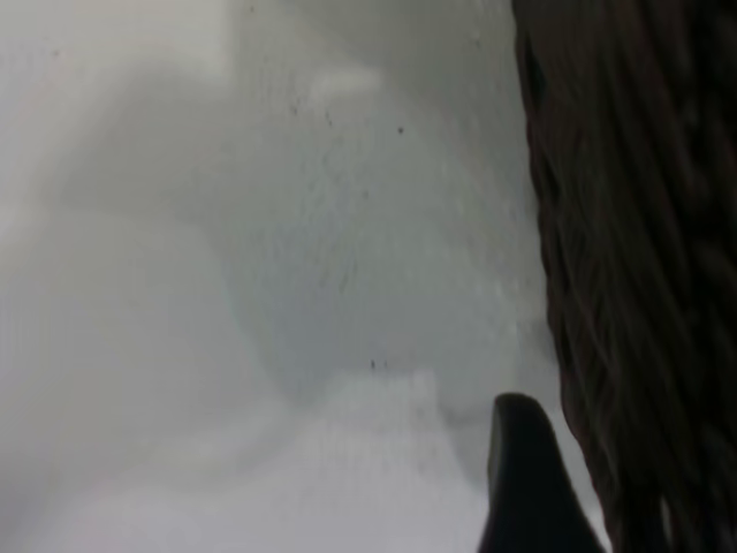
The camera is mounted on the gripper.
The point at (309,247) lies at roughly 7 inches from the camera.
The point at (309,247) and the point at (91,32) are 3 inches apart.
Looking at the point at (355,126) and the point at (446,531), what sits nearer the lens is the point at (355,126).
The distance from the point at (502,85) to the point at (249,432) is 5 inches.
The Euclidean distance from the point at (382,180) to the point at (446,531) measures 5 inches.
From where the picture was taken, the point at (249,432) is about 8 inches away.
